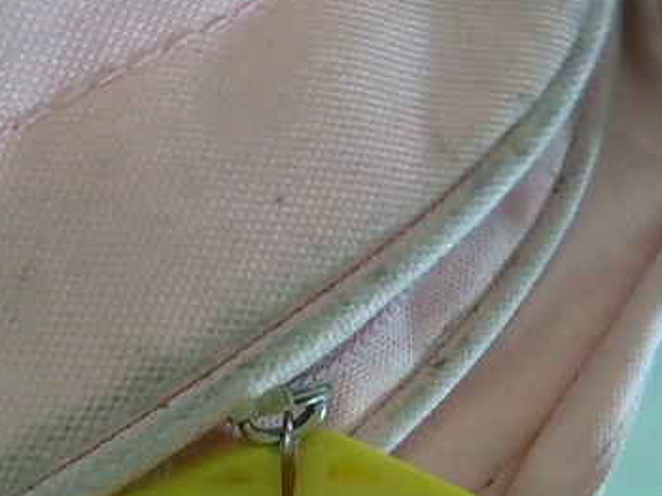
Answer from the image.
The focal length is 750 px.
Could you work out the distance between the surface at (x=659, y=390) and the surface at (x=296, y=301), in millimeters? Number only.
156
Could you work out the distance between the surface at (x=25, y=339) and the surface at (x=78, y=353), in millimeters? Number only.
6
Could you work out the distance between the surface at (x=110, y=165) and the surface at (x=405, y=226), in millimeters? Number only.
41
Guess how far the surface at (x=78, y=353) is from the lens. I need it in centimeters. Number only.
8.3
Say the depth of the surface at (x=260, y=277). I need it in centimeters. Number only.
9.3
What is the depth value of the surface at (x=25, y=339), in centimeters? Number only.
8.3
